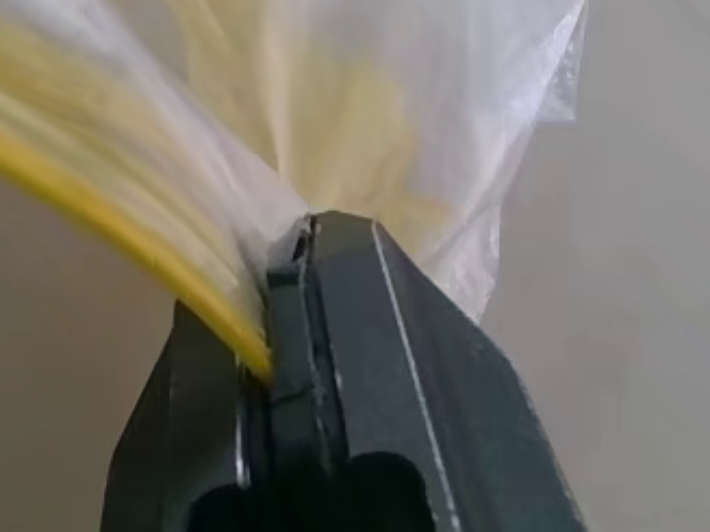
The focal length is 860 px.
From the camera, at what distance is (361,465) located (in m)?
0.063

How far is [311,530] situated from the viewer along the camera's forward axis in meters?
0.067

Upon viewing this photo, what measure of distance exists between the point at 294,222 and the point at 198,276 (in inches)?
0.68

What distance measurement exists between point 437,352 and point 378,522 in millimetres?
13

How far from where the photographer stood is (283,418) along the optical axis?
6.8 cm

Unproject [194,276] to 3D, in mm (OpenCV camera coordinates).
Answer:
(-14, 1, 75)

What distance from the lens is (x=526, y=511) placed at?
0.063 meters

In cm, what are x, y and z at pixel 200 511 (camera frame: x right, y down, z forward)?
(-1.1, 1.8, 6.3)

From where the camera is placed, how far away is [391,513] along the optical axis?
0.207 feet

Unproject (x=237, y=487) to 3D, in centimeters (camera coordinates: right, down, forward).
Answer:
(-0.9, 1.6, 6.4)

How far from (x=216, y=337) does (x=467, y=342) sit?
2.1cm

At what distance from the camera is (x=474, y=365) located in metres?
0.069

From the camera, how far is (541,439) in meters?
0.067

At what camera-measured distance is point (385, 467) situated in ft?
0.205

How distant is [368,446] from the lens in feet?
0.205

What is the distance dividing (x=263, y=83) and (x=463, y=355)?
0.225 ft
